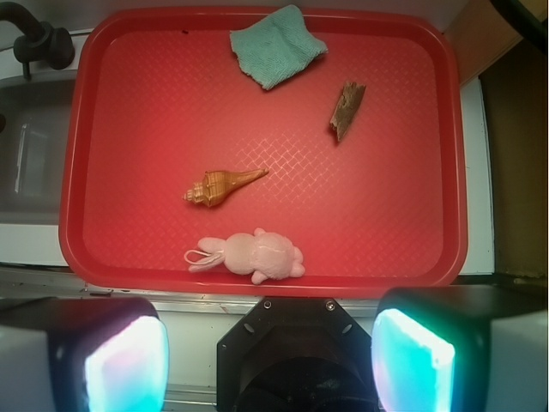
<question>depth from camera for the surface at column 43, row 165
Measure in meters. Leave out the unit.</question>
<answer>0.310</answer>
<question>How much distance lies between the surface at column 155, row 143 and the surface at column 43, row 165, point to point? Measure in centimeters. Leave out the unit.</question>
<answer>13.8</answer>
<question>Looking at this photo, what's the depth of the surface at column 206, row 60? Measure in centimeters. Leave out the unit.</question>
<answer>31.2</answer>
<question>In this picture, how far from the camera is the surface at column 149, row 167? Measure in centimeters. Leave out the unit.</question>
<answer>30.4</answer>
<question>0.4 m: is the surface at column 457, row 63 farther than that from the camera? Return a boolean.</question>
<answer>False</answer>
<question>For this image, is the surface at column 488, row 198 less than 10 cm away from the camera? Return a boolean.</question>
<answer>False</answer>
